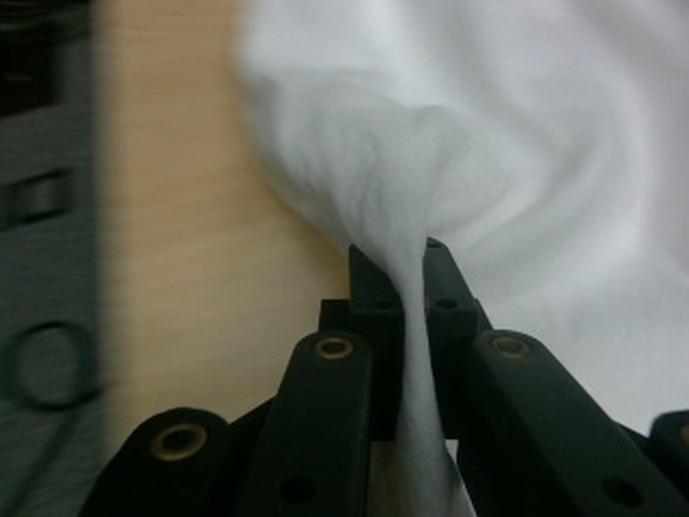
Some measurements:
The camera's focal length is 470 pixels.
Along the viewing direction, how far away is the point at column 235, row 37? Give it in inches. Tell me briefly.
It's about 8.2 in away.
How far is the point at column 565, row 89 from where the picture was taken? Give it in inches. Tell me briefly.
It's roughly 7.2 in from the lens.
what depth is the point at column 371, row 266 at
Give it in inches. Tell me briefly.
It's roughly 3.8 in from the lens.
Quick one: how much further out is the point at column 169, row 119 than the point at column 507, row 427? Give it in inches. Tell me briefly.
By about 5.2 in.
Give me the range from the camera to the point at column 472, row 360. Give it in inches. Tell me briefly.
2.9 in, roughly.
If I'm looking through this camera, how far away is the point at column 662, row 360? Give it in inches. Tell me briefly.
Close to 5.0 in.
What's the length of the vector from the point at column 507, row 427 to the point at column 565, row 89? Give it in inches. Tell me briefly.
Just about 6.5 in.
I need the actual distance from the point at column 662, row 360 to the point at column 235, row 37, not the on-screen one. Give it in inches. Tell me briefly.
Around 8.0 in, point to point.
